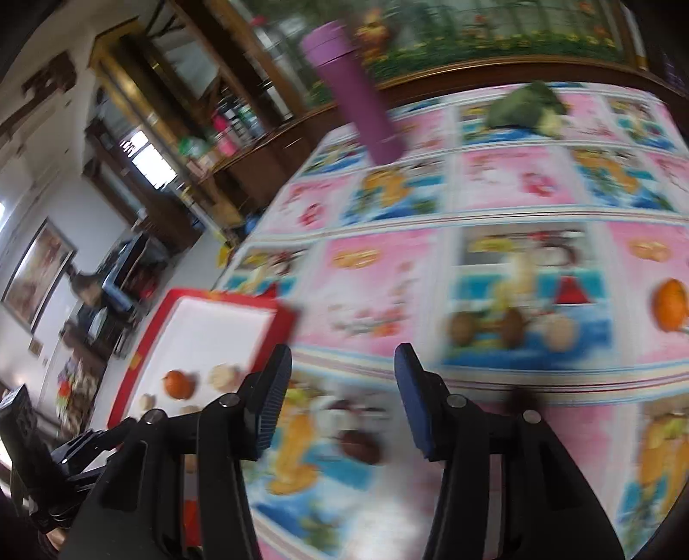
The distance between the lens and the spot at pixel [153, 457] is 4.6 cm.
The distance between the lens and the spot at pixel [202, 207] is 206.0 cm.
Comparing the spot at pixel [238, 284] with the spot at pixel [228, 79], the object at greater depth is the spot at pixel [228, 79].
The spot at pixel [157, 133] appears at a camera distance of 149.7 cm.
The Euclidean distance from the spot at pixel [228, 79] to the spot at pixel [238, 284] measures 149.3 cm.
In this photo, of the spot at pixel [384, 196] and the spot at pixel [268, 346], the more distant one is the spot at pixel [384, 196].
